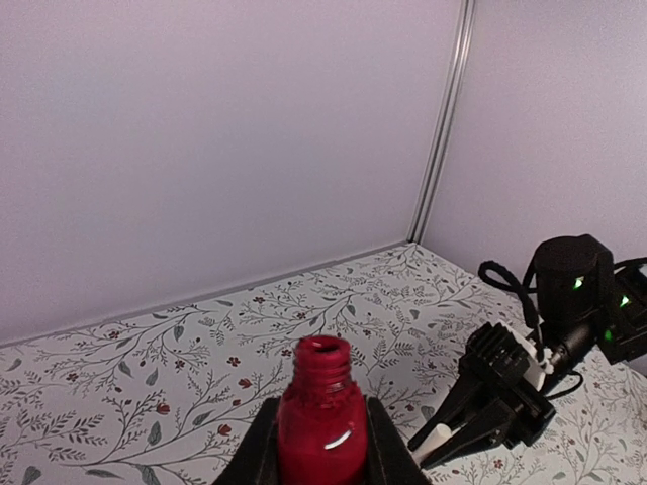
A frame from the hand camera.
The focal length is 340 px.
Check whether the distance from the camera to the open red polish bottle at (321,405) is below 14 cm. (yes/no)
yes
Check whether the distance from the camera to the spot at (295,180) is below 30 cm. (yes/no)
no
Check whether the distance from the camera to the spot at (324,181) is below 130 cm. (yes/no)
yes
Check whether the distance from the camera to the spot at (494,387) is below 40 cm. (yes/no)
yes
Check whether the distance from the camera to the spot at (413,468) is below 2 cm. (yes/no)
no
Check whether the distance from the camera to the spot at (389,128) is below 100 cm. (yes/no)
yes
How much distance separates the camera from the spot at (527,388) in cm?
Its depth is about 21.6 cm.
